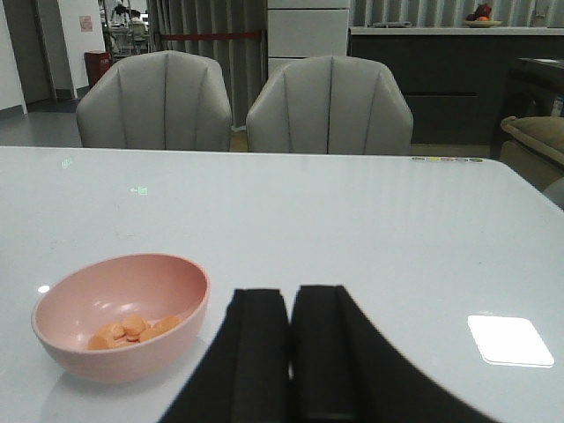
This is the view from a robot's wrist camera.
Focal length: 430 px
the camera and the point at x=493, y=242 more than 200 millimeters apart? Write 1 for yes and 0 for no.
1
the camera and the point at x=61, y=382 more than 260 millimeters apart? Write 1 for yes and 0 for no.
1
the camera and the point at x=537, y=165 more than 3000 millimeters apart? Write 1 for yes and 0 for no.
0
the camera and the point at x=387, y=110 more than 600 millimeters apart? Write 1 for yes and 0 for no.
1
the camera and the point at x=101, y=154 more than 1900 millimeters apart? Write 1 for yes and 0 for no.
0
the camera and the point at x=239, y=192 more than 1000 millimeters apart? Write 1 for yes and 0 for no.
0
